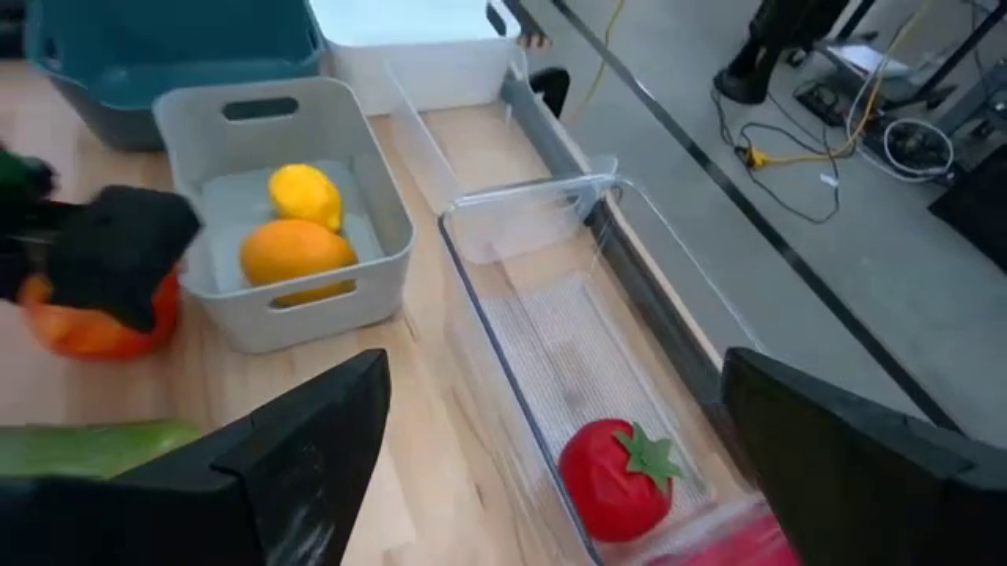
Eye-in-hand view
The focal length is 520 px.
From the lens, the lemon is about 0.383 m away.
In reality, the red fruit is 0.066 m wide.
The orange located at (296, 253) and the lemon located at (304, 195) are 0.065 m apart.
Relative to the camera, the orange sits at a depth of 0.339 m.
